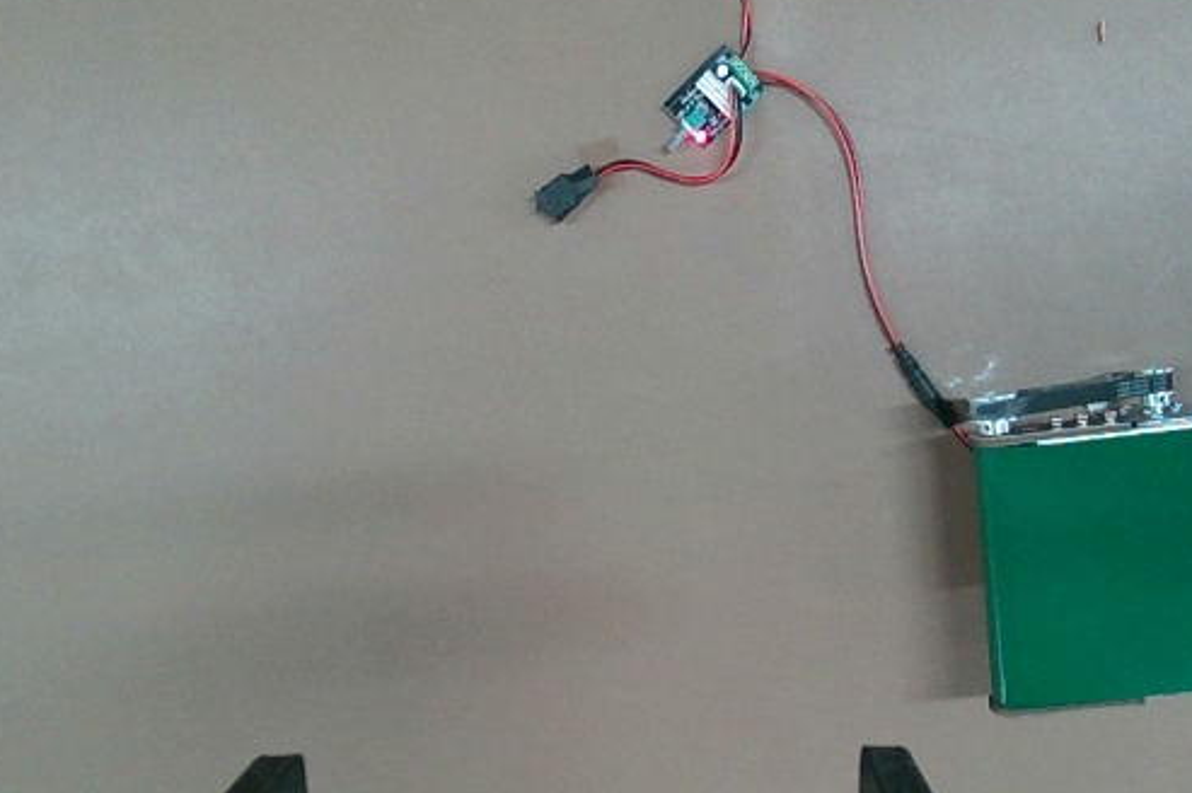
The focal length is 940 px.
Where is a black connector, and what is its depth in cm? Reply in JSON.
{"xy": [562, 192], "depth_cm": 54.7}
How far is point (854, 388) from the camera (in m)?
0.567
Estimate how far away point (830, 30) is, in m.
0.540
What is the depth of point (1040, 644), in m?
0.512
